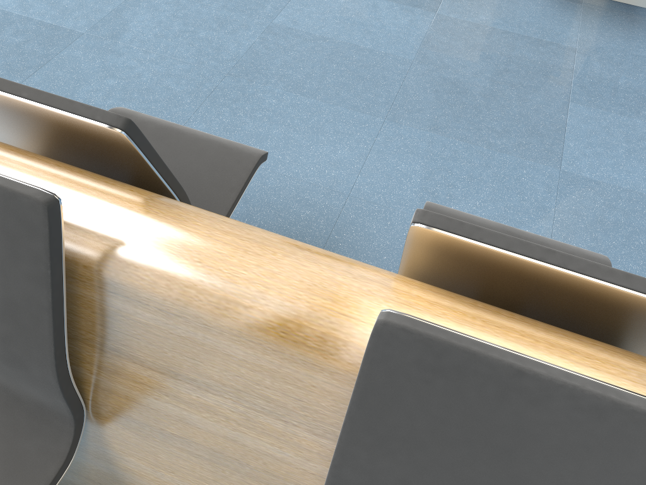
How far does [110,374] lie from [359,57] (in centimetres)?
207

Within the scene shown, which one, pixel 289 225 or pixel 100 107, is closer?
pixel 289 225

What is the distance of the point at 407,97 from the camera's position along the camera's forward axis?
2.48 meters

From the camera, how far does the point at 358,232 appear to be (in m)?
1.96

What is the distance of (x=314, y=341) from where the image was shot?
2.71 feet

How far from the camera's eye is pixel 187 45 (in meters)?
2.62

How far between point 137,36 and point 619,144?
2221 millimetres

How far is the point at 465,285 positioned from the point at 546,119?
1756mm

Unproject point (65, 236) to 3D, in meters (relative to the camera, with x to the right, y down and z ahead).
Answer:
(-0.41, -0.01, 0.90)

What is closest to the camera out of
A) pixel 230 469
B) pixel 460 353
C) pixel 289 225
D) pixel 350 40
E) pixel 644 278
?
pixel 460 353

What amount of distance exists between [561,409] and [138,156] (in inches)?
30.0

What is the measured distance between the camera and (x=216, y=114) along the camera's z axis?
2.31 m

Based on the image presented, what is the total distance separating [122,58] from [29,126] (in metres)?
1.64

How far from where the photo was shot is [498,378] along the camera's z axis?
2.21 ft

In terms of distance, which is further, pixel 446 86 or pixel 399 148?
pixel 446 86

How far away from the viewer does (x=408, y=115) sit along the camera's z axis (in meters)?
2.40

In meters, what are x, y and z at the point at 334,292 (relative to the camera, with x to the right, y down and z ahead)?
(0.02, 0.08, 0.84)

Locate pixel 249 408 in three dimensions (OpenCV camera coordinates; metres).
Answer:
(-0.12, 0.28, 0.93)

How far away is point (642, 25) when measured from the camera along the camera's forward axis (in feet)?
10.0

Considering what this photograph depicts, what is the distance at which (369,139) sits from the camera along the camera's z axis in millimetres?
2282

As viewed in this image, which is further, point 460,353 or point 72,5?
point 72,5

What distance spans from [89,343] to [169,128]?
820mm

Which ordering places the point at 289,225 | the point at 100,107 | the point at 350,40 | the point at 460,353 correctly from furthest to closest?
the point at 350,40 > the point at 100,107 > the point at 289,225 > the point at 460,353
